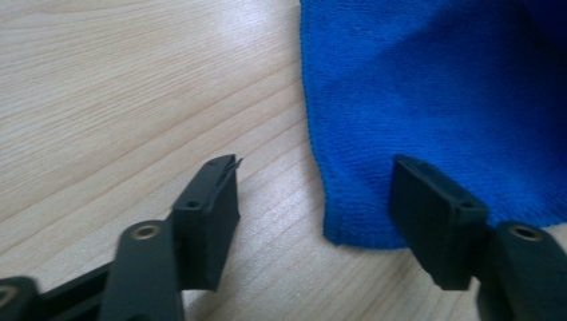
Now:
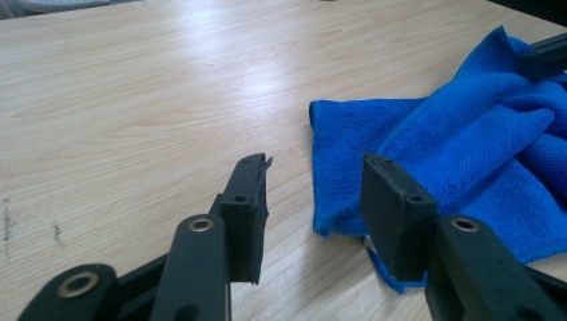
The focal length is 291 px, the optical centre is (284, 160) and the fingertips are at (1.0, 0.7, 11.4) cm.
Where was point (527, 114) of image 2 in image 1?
out of view
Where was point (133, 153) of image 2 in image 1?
[32, 50]
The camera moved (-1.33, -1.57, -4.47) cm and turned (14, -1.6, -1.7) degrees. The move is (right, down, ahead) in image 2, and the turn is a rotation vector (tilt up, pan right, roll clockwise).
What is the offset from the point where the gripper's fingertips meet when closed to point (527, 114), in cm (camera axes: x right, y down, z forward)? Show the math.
Match in image 1: out of view, so can't triangulate
Depth ≈ 19.7 cm
Right of the camera ≈ 16.7 cm
Down from the camera ≈ -3.2 cm
Offset = (right, down, depth) - fingertips = (16.7, -3.2, 19.7) - (1.0, 0.7, 11.4) = (15.7, -3.9, 8.3) cm
Between the fingers? no
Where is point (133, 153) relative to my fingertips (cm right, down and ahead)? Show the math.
Match in image 1: (32, 50)
Lens distortion: small
With the camera's turn undone = (32, 50) rotated by (-14, 1.6, 1.7) degrees = (62, 121)
Shift in x = 62 - 133 = -71 px
Pixels from centre = 62 - 284 = -222 px
Depth = (focal length · move right - pixels from centre · move ahead) / shift = (291 · (-1.33) - (-222) · (-4.47)) / (-71) = (-387.03 - 992.34) / (-71) = -1379.37 / (-71) = 19.4 cm
Right of the camera = (x - centre x) · depth / focal length = (133 - 284) · 19.4 / 291 = -10.1 cm
Down from the camera = (y - centre y) · depth / focal length = (153 - 160) · 19.4 / 291 = -0.5 cm
Offset = (right, down, depth) - fingertips = (-10.1, -0.5, 19.4) - (1.0, 0.7, 11.4) = (-11.1, -1.2, 8.0) cm
Between the fingers? no
